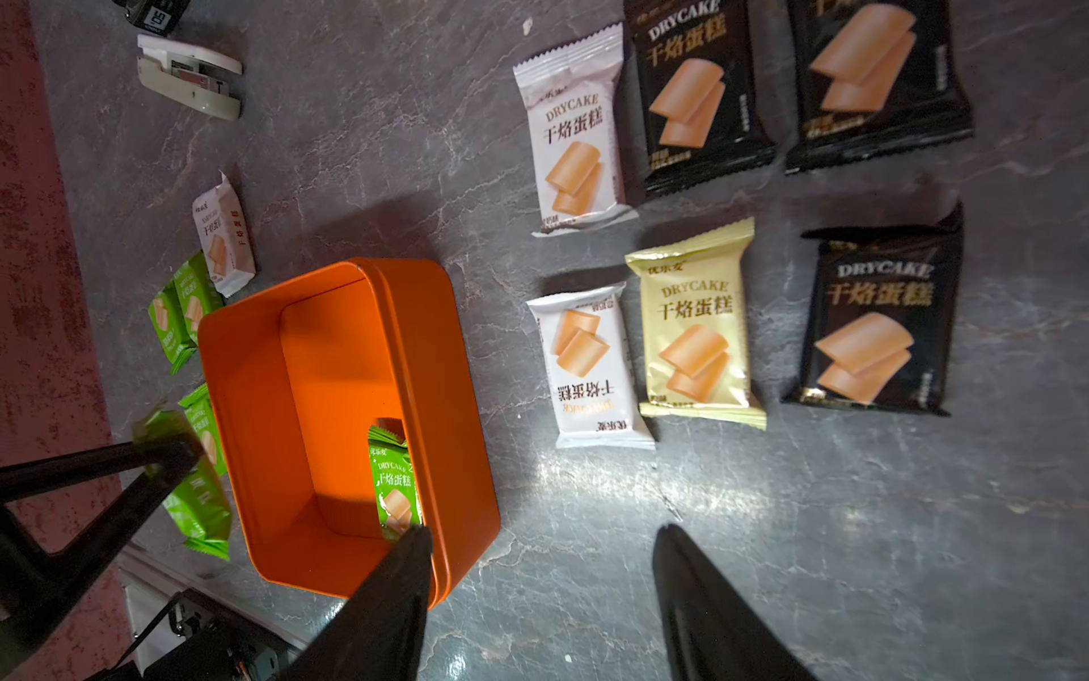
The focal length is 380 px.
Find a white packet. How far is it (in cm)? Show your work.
Position in the image: (580, 322)
Edges: (575, 293), (604, 444)
Size in pixels = sqrt((604 - 575)^2 + (444 - 293)^2) = 154 px
Physical size ≈ 7.7 cm
Depth = focal length * physical size / size in pixels = 380 * 7.7 / 154 = 19.0 cm
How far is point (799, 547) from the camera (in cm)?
18.1
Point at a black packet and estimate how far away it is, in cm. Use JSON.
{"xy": [924, 117], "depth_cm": 13.5}
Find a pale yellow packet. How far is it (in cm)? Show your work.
Position in the image: (689, 273)
Edges: (689, 238), (701, 416)
Size in pixels = sqrt((701 - 689)^2 + (416 - 238)^2) = 178 px
Physical size ≈ 7.7 cm
Depth = focal length * physical size / size in pixels = 380 * 7.7 / 178 = 16.4 cm
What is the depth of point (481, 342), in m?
0.244
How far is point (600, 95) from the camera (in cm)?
17.7
